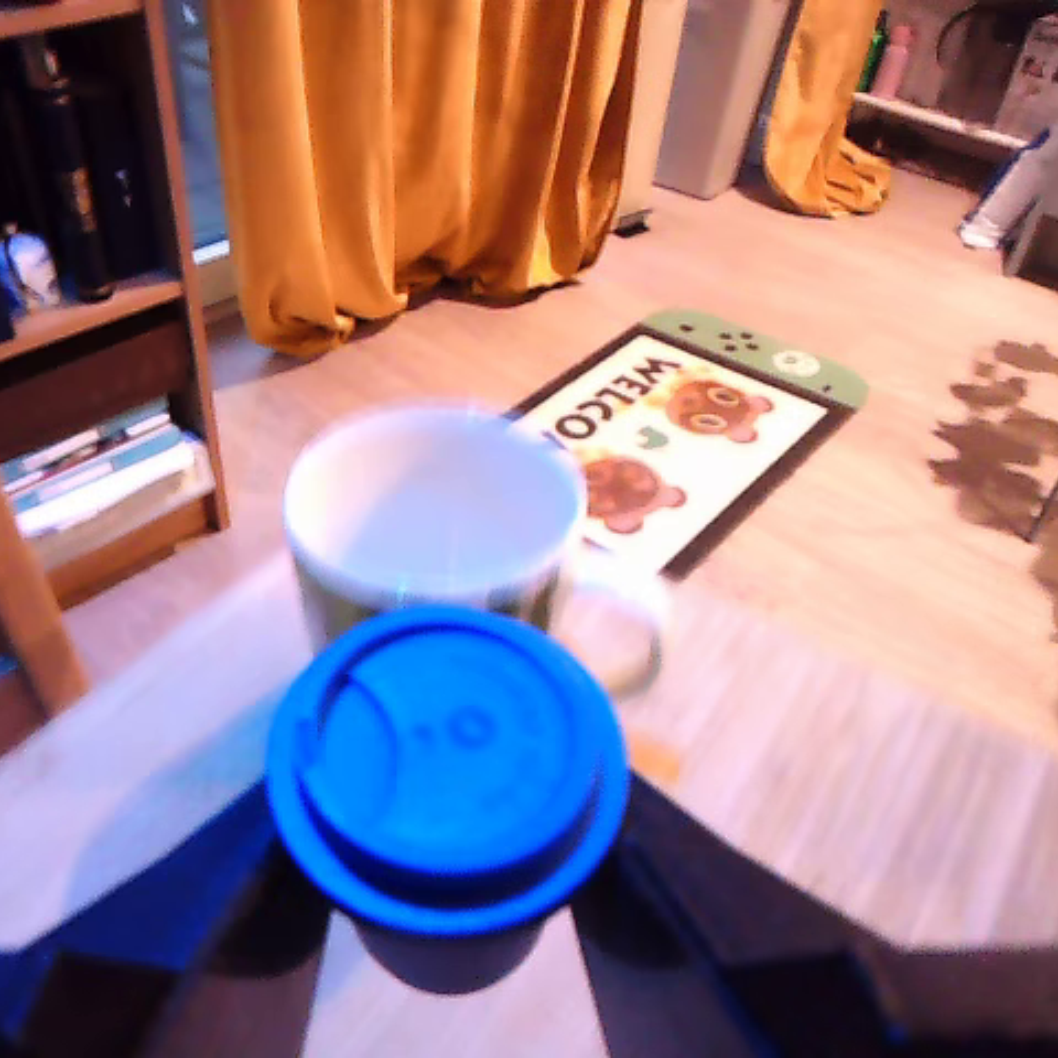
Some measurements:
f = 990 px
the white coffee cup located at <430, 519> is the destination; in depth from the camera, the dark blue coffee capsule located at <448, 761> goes farther
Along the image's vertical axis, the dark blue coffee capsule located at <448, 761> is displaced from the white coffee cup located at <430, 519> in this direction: down.
